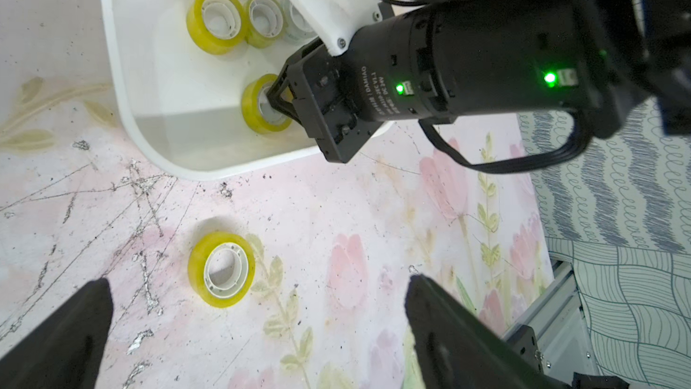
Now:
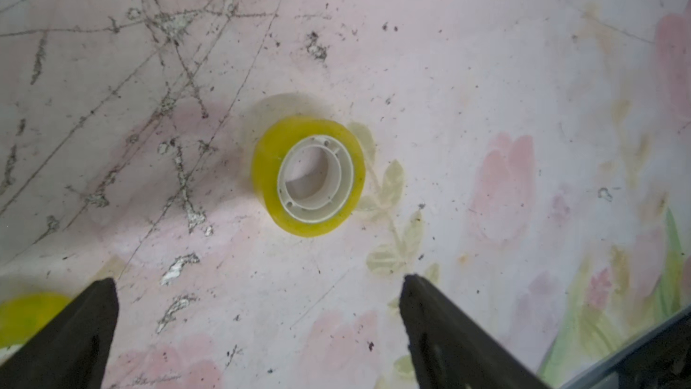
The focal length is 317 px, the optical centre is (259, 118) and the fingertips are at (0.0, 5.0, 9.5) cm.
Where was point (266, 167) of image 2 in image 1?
[196, 264]
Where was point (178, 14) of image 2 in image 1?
[149, 178]
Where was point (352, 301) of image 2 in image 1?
[255, 360]
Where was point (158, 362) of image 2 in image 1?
out of view
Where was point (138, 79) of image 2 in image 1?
[124, 216]
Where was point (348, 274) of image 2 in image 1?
[251, 339]
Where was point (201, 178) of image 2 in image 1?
[157, 275]
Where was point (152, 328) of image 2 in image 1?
out of view
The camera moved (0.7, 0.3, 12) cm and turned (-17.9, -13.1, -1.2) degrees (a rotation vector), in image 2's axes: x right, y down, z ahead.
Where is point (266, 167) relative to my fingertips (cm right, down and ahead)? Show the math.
In image 1: (196, 264)
Lens distortion: small, but non-square pixels can throw off triangulation
Estimated depth ≈ 13.1 cm
Right of the camera = (x - centre x) * depth / focal length = (266 - 259) * 13.1 / 317 = 0.3 cm
Down from the camera = (y - centre y) * depth / focal length = (167 - 118) * 13.1 / 317 = 2.0 cm
Offset = (right, down, depth) - fingertips = (0.3, 2.0, 13.1) - (0.0, 5.0, 9.5) = (0.3, -3.0, 3.6) cm
Is that point where the fingertips would close? no
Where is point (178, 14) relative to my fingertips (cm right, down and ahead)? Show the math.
In image 1: (149, 178)
Lens distortion: small, but non-square pixels can throw off triangulation
Estimated depth ≈ 12.6 cm
Right of the camera ≈ -3.2 cm
Down from the camera ≈ -3.8 cm
Offset = (right, down, depth) - fingertips = (-3.2, -3.8, 12.6) - (0.0, 5.0, 9.5) = (-3.2, -8.8, 3.1) cm
Is that point where the fingertips would close? no
